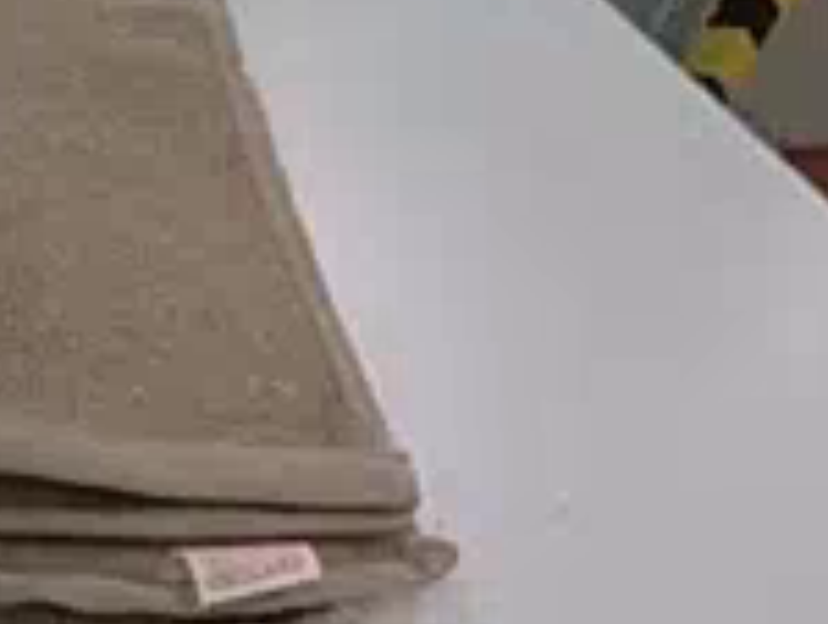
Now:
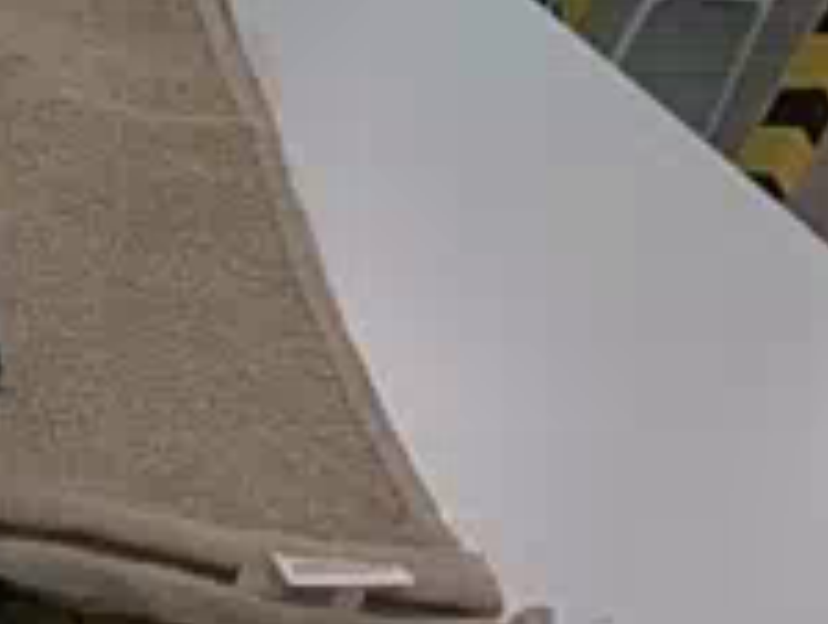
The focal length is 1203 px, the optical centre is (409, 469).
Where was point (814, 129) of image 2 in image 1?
[758, 31]
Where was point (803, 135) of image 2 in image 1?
[748, 36]
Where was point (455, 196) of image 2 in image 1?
[417, 99]
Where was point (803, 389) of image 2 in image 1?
[749, 294]
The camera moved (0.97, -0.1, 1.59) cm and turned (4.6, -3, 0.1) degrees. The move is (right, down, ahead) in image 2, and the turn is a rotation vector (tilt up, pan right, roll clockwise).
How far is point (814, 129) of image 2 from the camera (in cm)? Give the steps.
In image 1: (758, 31)
Lens distortion: small
Without the rotation = (758, 31) rotated by (-4.6, 3, -0.1) degrees = (817, 131)
Disparity in x = 817 - 814 = 3 px, too small to triangulate
Depth by eye ≈ 227.8 cm
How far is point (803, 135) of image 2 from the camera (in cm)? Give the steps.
In image 1: (748, 36)
Lens distortion: small
Without the rotation = (748, 36) rotated by (-4.6, 3, -0.1) degrees = (807, 136)
Disparity in x = 807 - 803 = 4 px, too small to triangulate
Depth by eye ≈ 229.6 cm
